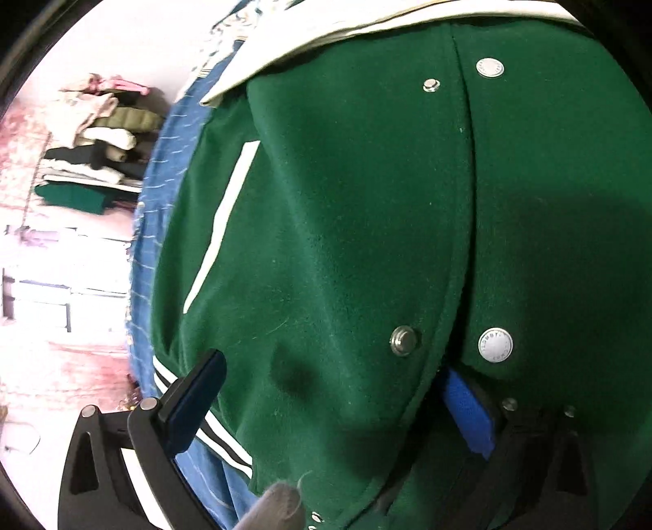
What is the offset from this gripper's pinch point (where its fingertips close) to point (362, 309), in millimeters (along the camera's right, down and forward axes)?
(15, -22, -29)

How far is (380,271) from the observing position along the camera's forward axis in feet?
0.333

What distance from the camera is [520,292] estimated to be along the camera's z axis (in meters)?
0.074

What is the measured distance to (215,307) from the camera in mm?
170

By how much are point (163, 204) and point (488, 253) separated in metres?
0.510

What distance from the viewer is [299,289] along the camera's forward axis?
0.447 feet

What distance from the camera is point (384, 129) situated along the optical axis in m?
0.110

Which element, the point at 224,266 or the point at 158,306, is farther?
the point at 158,306

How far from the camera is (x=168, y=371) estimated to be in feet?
0.694

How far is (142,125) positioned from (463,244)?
5.794 feet

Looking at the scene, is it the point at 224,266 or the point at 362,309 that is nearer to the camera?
the point at 362,309

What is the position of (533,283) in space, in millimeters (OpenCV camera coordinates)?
(79, 2, 71)

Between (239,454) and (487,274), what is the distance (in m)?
0.211

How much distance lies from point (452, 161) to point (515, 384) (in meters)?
0.098

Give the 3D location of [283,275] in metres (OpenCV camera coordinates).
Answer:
(-0.024, -0.001, 0.144)

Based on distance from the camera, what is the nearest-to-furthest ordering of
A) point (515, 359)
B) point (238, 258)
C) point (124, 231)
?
point (515, 359), point (238, 258), point (124, 231)

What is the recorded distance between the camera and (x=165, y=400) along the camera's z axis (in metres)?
0.068

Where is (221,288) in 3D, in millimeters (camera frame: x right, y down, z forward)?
(-75, 7, 172)

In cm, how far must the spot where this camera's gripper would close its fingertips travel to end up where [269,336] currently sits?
3.5

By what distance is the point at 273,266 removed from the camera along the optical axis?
0.150m

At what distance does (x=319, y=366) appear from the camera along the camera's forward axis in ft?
0.388

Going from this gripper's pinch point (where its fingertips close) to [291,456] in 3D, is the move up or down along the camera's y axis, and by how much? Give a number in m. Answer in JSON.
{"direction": "down", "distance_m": 0.066}

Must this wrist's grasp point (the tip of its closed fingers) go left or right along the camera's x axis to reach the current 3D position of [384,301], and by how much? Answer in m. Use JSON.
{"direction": "right", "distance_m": 0.024}

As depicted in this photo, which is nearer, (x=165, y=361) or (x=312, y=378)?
(x=312, y=378)

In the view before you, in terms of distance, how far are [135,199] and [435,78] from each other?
1739mm

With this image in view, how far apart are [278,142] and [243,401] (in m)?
0.161

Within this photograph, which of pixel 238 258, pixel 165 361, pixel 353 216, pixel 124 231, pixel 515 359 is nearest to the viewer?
pixel 515 359
